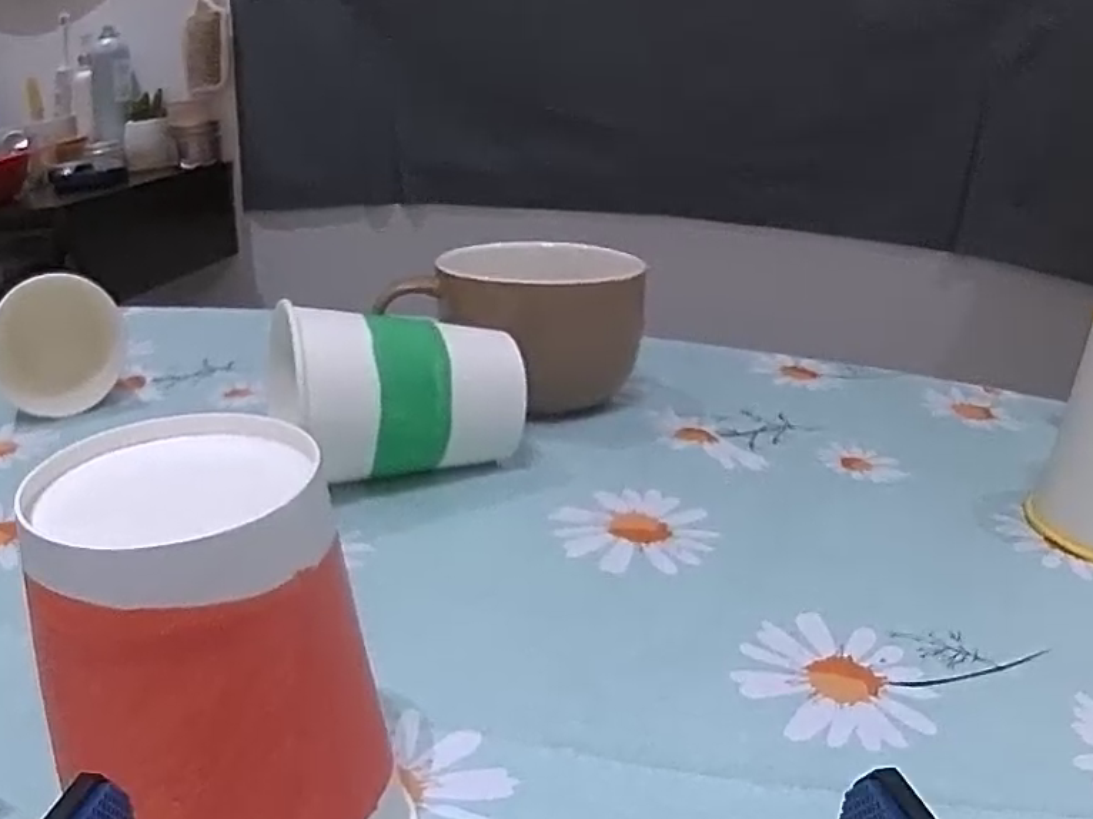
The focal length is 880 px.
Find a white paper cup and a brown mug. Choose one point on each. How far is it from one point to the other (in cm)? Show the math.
White paper cup: pixel (394, 394), depth ≈ 30.6 cm
Brown mug: pixel (568, 304), depth ≈ 36.0 cm
Difference in the image plane ≈ 8.3 cm
Depth difference = 36.0 − 30.6 = 5.4 cm
Total distance = √(difference in the image plane² + depth difference²) = √(8.3² + 5.4²) = 9.9 cm
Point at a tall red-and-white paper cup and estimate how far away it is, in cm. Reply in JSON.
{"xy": [204, 671], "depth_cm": 12.9}
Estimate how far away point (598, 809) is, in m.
0.192
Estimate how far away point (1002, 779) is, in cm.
19.0
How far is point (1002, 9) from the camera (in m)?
0.706
